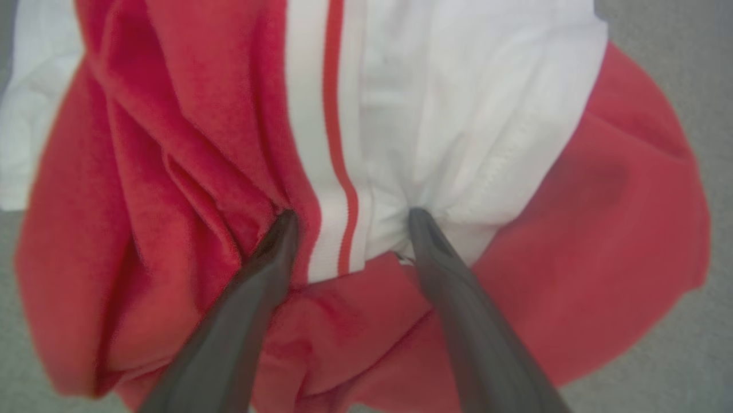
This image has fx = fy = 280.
Depth estimate for pixel column 665, row 19, please. Reply in plain English.
I'd estimate 4 in.
Pixel column 610, row 19: more than 10 in from the lens or not? True or false?
false
How far does the camera sit from pixel column 634, row 35? Reply in plain English.
It's roughly 4 in from the lens.
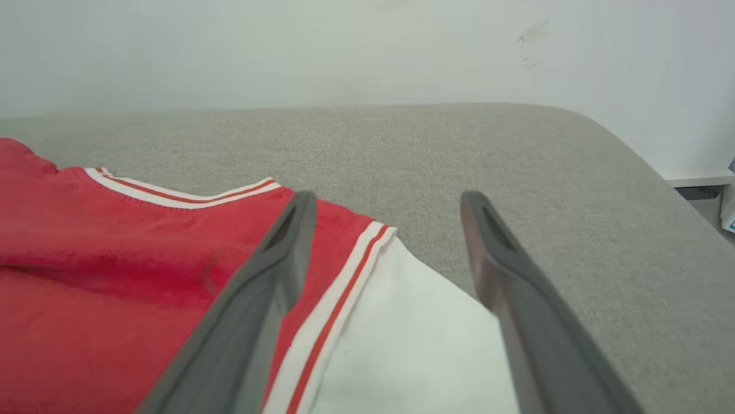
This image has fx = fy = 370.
Depth estimate for the white wall at column 357, row 6, please. Reply in plain English.
I'd estimate 19 in.
The white sleeve at column 401, row 365: more than 3 in from the lens or not? True or false?
true
How far does the camera sit from pixel column 569, row 177? Reply in plain English.
It's roughly 11 in from the lens.
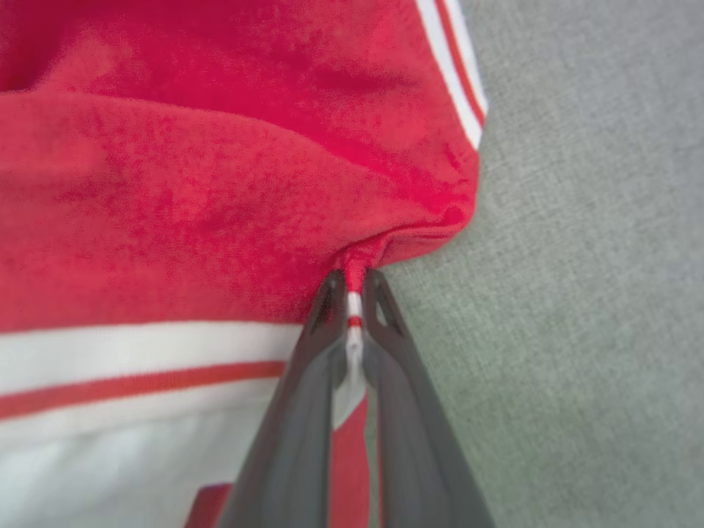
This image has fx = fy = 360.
Depth estimate for pixel column 497, row 387, please. Reply in plain English.
I'd estimate 4 in.
Pixel column 488, row 312: more than 2 in from the lens or not? True or false?
true
How far does the camera sit from pixel column 590, row 462? Reply in plain English.
It's roughly 5 in from the lens.
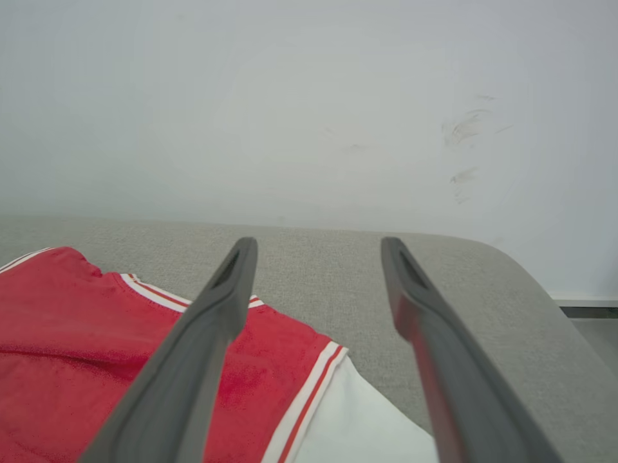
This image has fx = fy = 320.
Depth estimate for pixel column 132, row 326, please. Reply in plain English.
I'd estimate 10 in.
Pixel column 67, row 125: more than 17 in from the lens or not? True or false?
true
How far does the camera sit from pixel column 59, row 103? Reply in plain English.
It's roughly 21 in from the lens.
